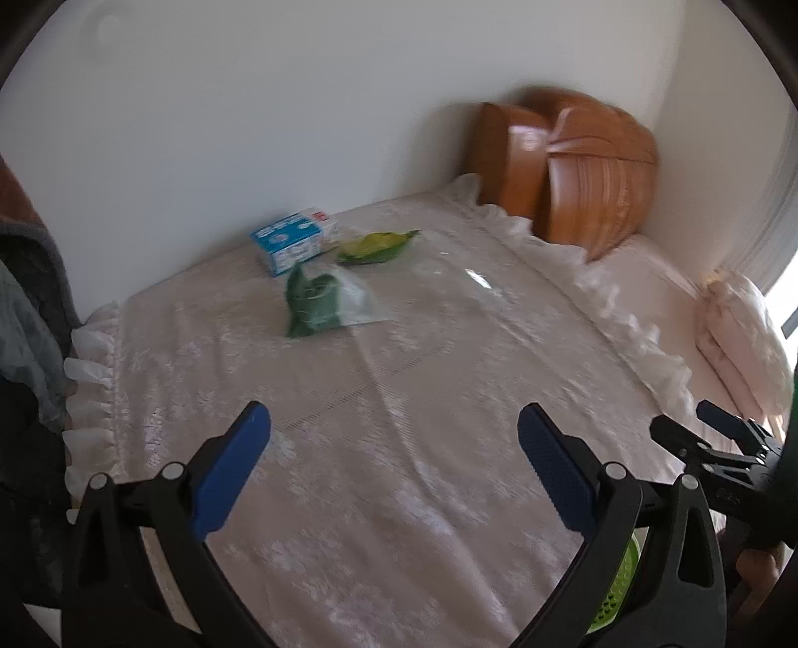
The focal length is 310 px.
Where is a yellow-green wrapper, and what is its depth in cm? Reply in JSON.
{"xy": [377, 245], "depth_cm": 37.6}
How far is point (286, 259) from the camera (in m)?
0.359
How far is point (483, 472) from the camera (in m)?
0.236
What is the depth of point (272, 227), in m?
0.370
